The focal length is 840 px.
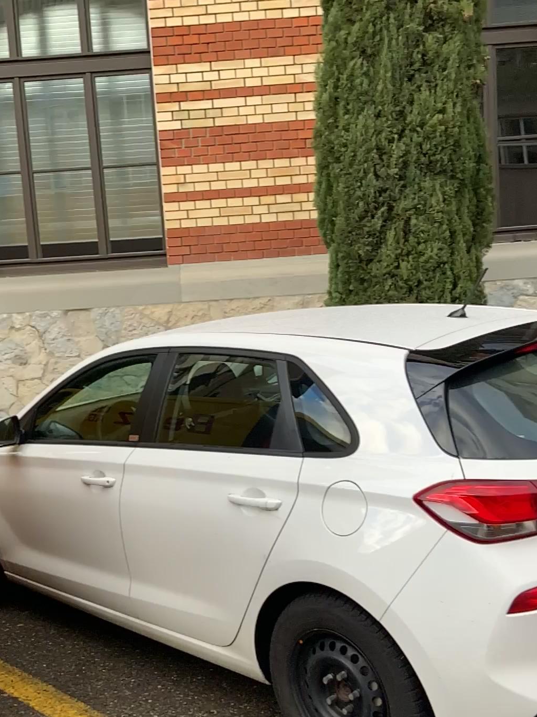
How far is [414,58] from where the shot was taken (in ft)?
15.8

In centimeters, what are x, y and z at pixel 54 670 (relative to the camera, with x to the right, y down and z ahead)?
(-92, 134, 361)

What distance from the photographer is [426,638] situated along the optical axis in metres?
2.37

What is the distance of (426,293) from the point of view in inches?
195

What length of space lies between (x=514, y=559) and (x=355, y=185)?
3.06 m

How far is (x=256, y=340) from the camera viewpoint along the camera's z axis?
3.10 meters

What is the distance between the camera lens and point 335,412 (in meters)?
2.77

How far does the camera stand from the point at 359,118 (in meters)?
4.91

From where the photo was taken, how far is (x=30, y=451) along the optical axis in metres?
3.94

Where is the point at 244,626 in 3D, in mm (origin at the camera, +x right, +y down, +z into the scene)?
(-83, 935, 2934)

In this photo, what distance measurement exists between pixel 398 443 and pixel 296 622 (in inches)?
27.5

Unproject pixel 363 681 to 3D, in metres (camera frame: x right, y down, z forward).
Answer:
(0.29, 0.99, 2.58)

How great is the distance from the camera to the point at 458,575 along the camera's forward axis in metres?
2.35

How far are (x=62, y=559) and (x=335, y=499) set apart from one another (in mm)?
1764

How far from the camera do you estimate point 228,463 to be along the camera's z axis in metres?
2.99

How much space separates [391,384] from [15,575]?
2492mm
